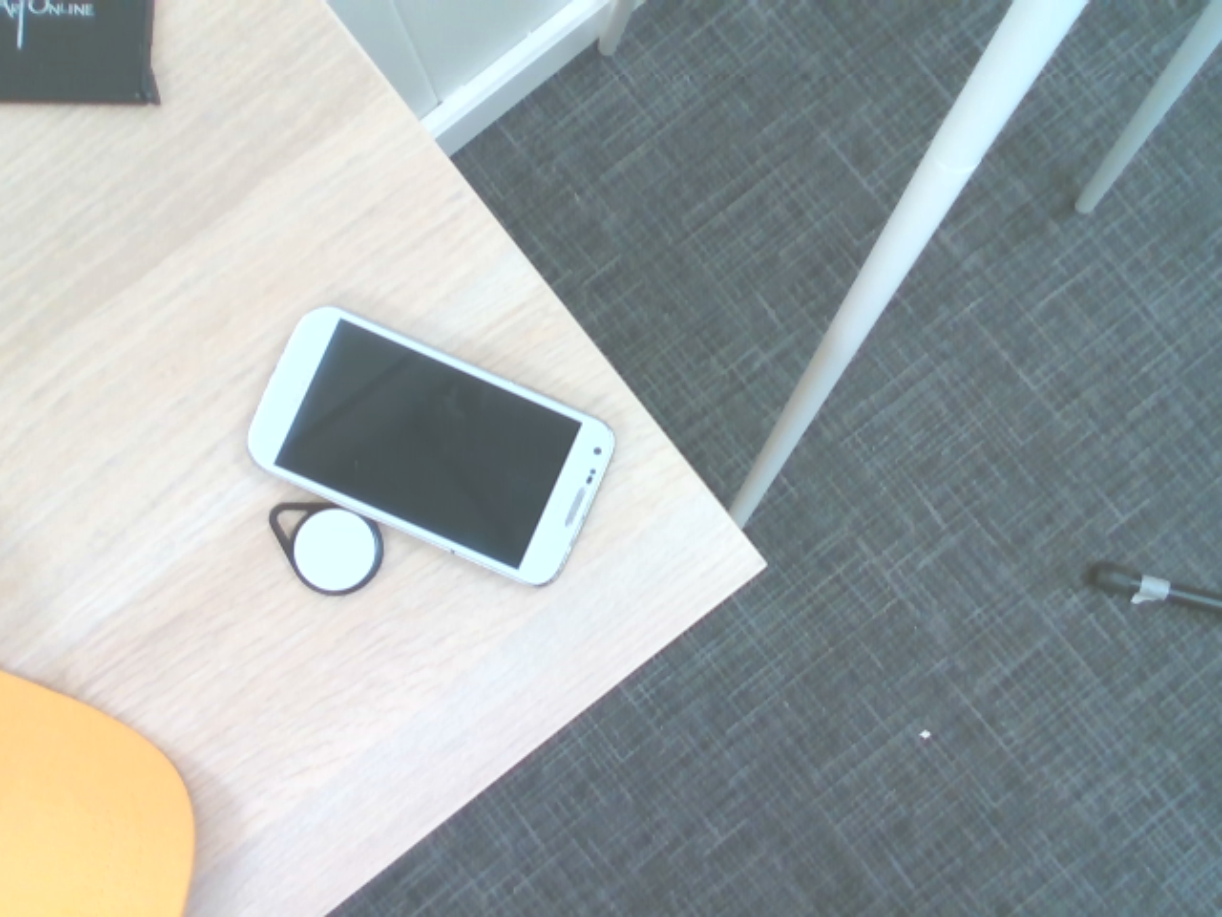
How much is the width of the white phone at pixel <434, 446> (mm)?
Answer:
It's about 65 mm across.
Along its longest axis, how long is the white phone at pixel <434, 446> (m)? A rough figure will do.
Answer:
Looks like 0.13 m.
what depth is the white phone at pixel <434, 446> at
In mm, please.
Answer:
421 mm.
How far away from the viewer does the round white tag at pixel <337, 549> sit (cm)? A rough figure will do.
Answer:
It's 42 cm away.
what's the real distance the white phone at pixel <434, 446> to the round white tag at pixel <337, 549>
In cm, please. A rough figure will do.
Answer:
About 5 cm.
